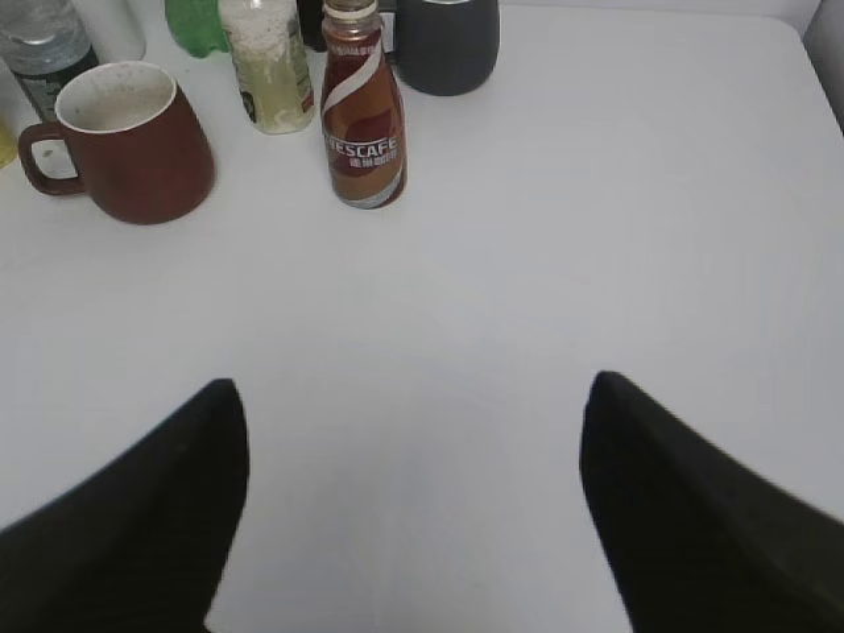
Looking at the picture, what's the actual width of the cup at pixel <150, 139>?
That'd be about 127 millimetres.
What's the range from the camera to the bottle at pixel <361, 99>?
Somewhere near 401 millimetres.
